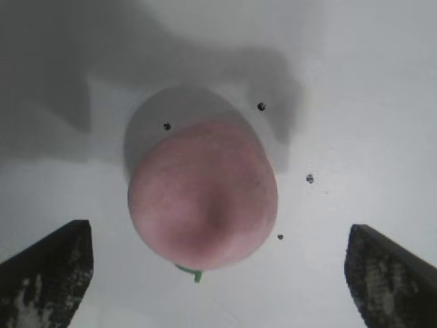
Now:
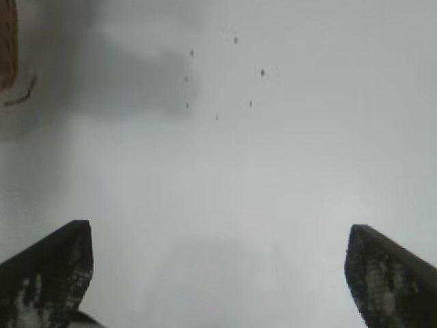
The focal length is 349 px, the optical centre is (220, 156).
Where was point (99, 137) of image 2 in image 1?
out of view
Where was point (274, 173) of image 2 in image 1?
out of view
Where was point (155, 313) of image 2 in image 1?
out of view
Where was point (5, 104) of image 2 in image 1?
out of view
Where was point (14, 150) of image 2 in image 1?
out of view
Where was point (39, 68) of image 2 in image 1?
out of view
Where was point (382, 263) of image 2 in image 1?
on the gripper
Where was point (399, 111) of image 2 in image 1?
out of view
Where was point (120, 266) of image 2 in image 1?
out of view
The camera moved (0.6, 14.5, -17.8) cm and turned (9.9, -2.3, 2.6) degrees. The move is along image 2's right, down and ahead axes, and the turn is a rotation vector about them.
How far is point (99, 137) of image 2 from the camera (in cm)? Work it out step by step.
Same point in image 1: out of view, so can't triangulate
Depth by eye ≈ 37.5 cm
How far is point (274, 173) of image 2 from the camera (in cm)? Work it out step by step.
Same point in image 1: out of view, so can't triangulate
Depth by eye ≈ 36.4 cm
